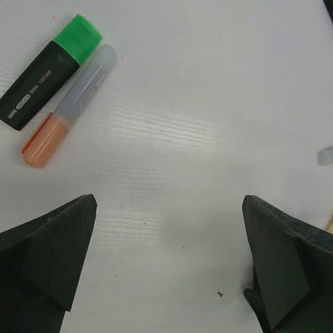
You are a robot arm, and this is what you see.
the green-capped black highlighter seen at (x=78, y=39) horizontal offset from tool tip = Left 7.5 cm
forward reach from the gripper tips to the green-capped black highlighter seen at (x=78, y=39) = 13.7 cm
